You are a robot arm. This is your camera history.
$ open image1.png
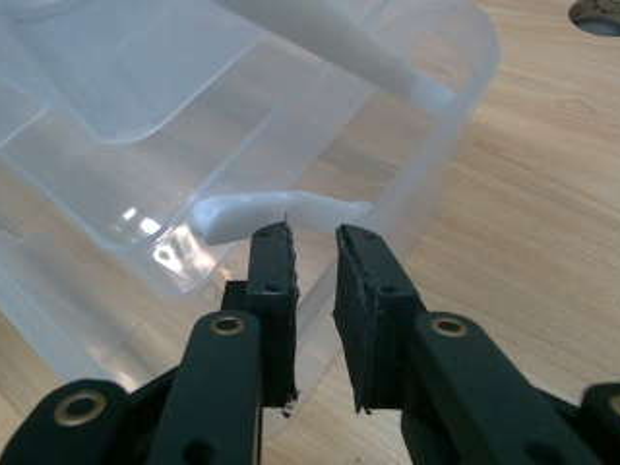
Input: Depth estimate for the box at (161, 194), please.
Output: 26.3cm
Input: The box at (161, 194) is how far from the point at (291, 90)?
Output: 12.0cm
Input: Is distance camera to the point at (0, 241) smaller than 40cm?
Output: yes
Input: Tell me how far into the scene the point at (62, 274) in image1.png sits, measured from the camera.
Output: 23.8cm
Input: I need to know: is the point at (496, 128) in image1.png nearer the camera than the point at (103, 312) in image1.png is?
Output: no
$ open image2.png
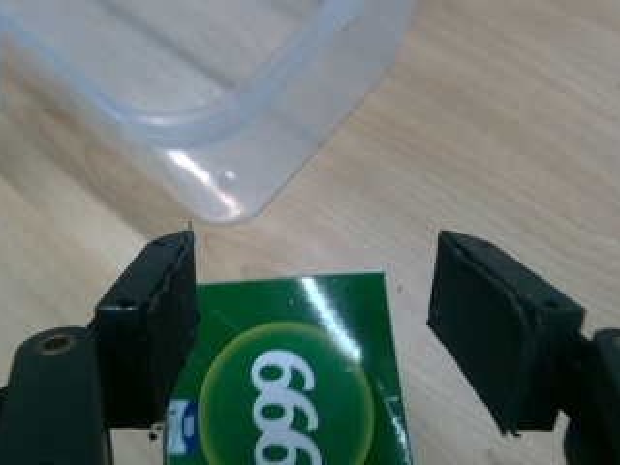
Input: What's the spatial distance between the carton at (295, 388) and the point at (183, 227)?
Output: 12.8cm
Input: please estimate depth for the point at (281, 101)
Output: 25.9cm
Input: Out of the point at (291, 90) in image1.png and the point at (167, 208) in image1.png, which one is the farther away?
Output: the point at (291, 90) in image1.png
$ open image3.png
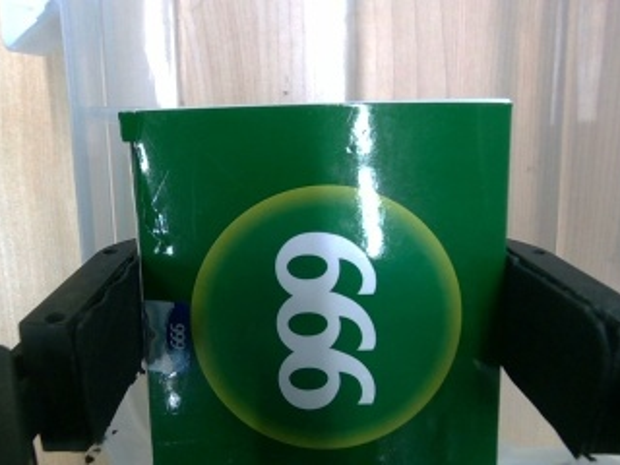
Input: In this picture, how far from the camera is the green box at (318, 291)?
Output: 8.1cm
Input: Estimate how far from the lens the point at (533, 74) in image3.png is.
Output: 20.1cm
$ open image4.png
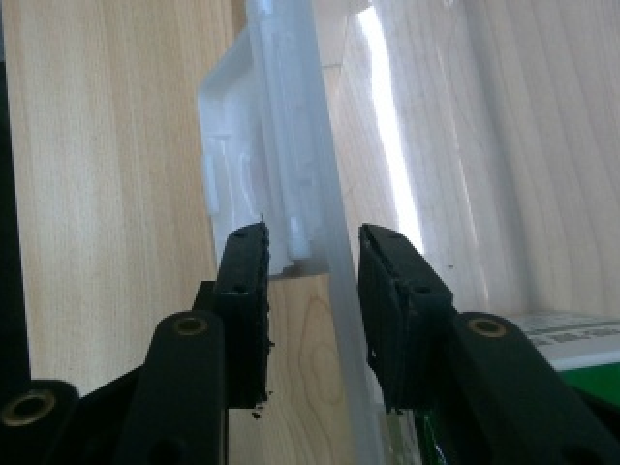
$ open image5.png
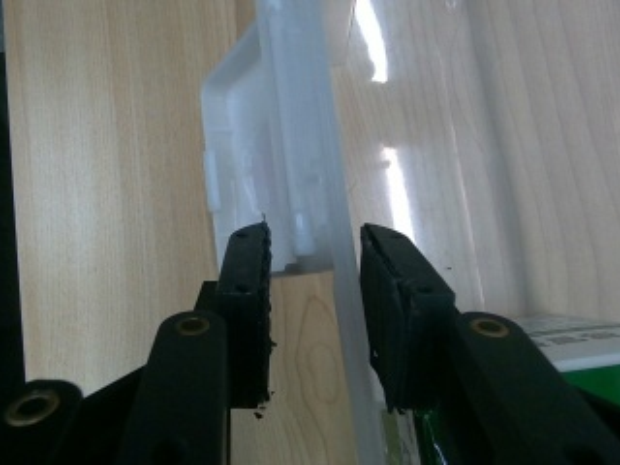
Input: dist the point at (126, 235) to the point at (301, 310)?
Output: 8.4cm
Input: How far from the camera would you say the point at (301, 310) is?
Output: 17.9cm
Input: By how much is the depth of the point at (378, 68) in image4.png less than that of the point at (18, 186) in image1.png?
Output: 8.6cm
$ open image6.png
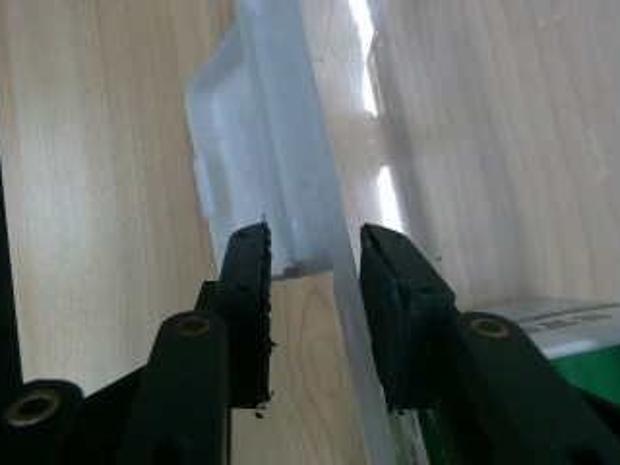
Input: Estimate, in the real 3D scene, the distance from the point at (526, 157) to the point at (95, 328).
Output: 20.1cm
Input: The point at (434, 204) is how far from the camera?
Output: 18.7cm
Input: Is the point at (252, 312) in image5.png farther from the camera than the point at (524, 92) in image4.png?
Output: no
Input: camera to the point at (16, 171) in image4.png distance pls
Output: 18.7cm
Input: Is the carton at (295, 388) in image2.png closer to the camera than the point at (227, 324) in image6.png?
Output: no
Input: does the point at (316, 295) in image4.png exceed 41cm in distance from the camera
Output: no
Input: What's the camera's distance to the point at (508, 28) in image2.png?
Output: 28.1cm
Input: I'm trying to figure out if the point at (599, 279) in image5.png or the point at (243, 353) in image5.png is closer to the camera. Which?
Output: the point at (243, 353) in image5.png
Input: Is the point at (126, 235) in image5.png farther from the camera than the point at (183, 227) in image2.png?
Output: no
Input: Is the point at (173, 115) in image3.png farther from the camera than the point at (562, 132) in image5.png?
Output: no
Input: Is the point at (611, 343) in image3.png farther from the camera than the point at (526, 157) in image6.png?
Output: no
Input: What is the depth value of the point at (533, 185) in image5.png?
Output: 18.6cm
